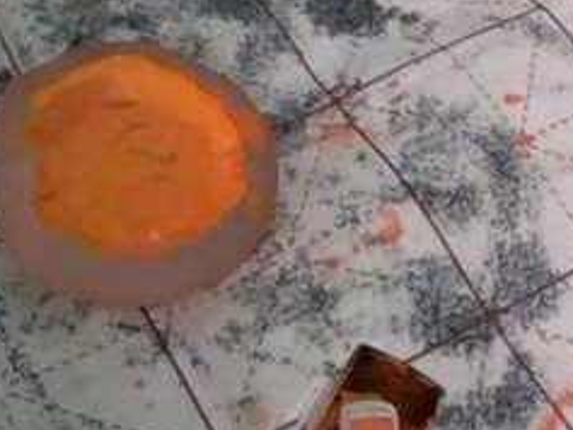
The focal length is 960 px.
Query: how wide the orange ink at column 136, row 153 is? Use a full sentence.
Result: To fit around the orange ink at column 136, row 153, the fingers should spread 3.1 inches.
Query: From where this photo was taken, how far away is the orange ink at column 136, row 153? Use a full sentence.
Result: Along the camera's viewing axis, the orange ink at column 136, row 153 is 12.5 inches out.
